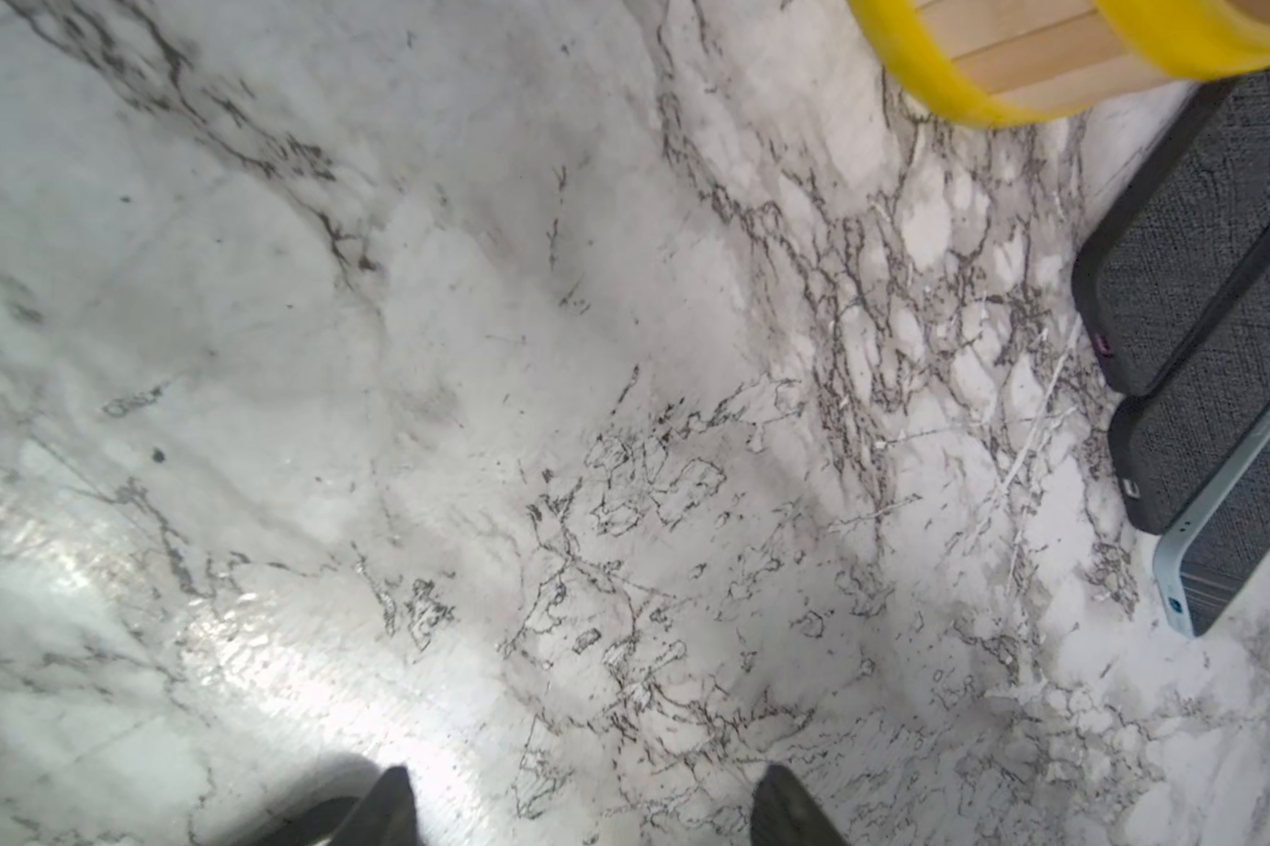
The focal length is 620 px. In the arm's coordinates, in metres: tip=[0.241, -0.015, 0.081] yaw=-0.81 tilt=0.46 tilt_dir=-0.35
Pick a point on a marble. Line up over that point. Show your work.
Marble: pixel (368, 332)
Going straight down, the gripper lands at: (450, 584)
Offset right in the picture ~ -0.015 m
Offset up in the picture ~ 0.061 m
Picture right, in the arm's axes = (cos(yaw), sin(yaw)) = (cos(-0.81), sin(-0.81)) = (0.689, -0.724)
Picture up, in the arm's axes = (-sin(yaw), cos(yaw)) = (0.724, 0.689)
Move = offset right * picture right + offset up * picture up = -0.015 * (0.689, -0.724) + 0.061 * (0.724, 0.689) = (0.034, 0.053) m
Goal = tip + move = (0.241, -0.015) + (0.034, 0.053) = (0.275, 0.038) m
Distance to move = sqrt(0.034**2 + 0.053**2) = 0.063 m
Lined up to begin with (within 0.02 m)? 0.063 >= 0.02, so no
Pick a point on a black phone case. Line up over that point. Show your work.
Black phone case: pixel (1250, 137)
Going straight down, the gripper lands at: (450, 584)
Offset right in the picture ~ 0.318 m
Offset up in the picture ~ 0.122 m
Picture right, in the arm's axes = (cos(yaw), sin(yaw)) = (cos(-0.81), sin(-0.81)) = (0.689, -0.724)
Picture up, in the arm's axes = (-sin(yaw), cos(yaw)) = (0.724, 0.689)
Move = offset right * picture right + offset up * picture up = 0.318 * (0.689, -0.724) + 0.122 * (0.724, 0.689) = (0.307, -0.146) m
Goal = tip + move = (0.241, -0.015) + (0.307, -0.146) = (0.548, -0.161) m
Distance to move = sqrt(0.307**2 + (-0.146)**2) = 0.340 m
Lined up to begin with (within 0.02 m)? 0.340 >= 0.02, so no
